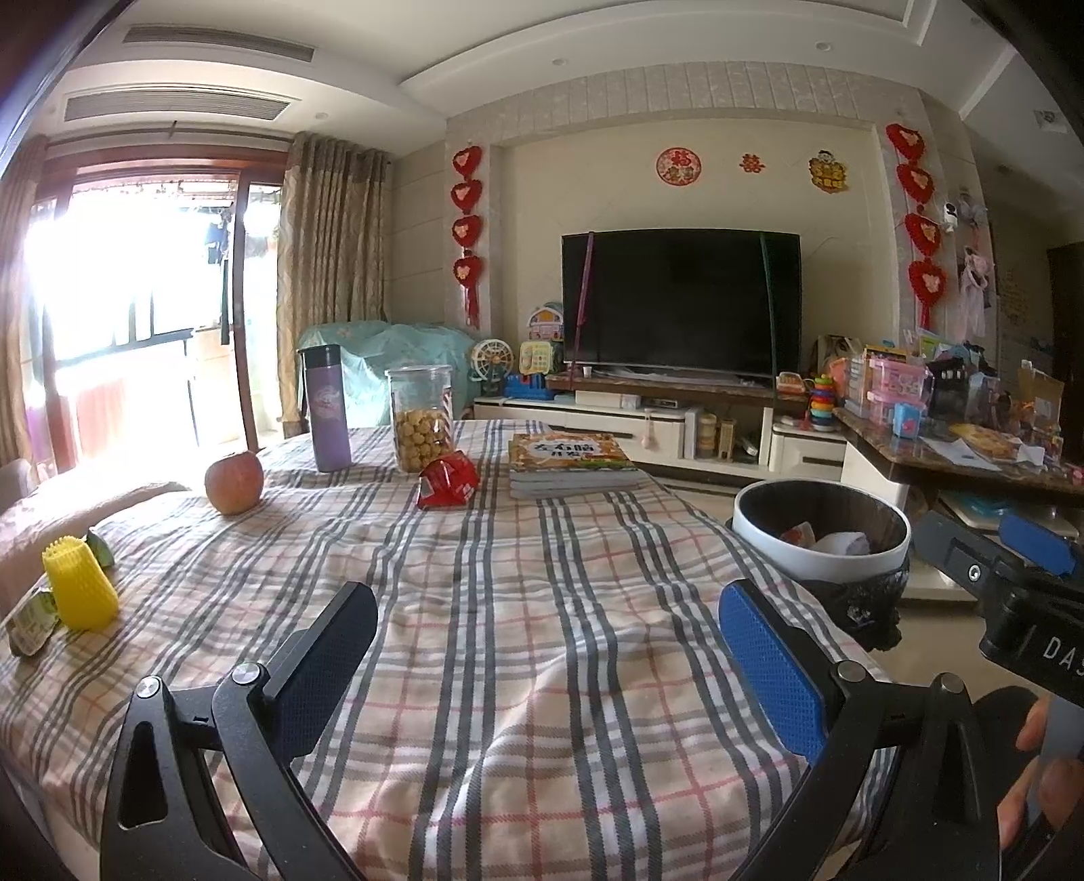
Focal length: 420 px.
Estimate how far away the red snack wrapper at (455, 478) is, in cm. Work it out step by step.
Actual size ≈ 7.1 cm
Edge pixels: (419, 481), (479, 477)
Size in the image = √((479 - 419)² + (481 - 477)²) = 60 px
Depth = focal length × actual size / size in the image = 420 × 7.1 / 60 = 49.7 cm
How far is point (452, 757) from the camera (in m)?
0.167
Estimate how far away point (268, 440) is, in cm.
228.7
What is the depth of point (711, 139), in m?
1.573
